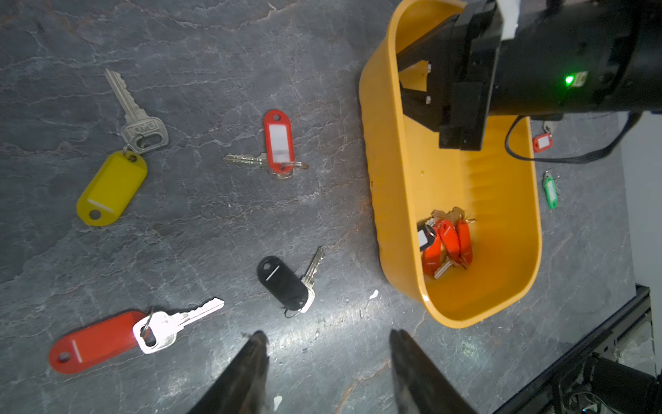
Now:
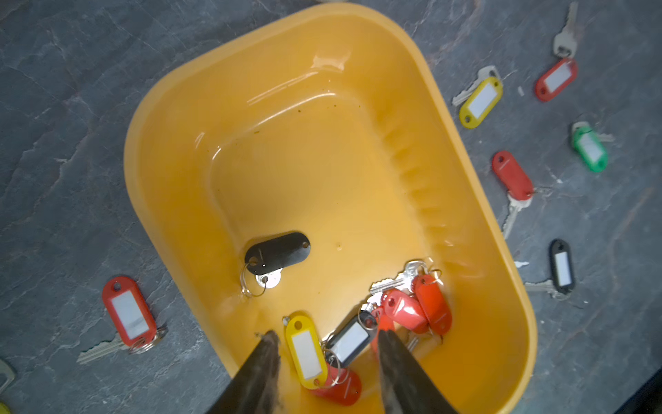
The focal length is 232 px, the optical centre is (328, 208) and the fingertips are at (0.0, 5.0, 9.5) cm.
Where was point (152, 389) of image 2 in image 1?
[269, 214]
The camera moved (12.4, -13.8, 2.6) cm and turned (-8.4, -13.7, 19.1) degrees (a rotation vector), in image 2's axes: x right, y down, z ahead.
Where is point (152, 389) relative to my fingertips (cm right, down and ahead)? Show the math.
Match in image 1: (269, 214)
Lens distortion: small
With the camera's turn undone = (269, 214) rotated by (8.4, 13.7, -19.1) degrees = (324, 190)
Shift in y = 190 - 389 = -199 px
Pixels from centre = 190 - 208 = -18 px
Depth = (focal length * move down - pixels from centre * move ahead) / shift = (232 * (-13.8) - (-18) * 2.6) / (-199) = (-3201.6 - (-46.8)) / (-199) = -3154.8 / (-199) = 15.9 cm
Right of the camera: about -12.2 cm
Down from the camera: about 11.7 cm
From the fingertips = (right, down, depth) - fingertips = (-12.2, 11.7, 15.9) - (0.0, 5.0, 9.5) = (-12.2, 6.7, 6.4) cm
If I closed now, would that point be between the fingertips? no
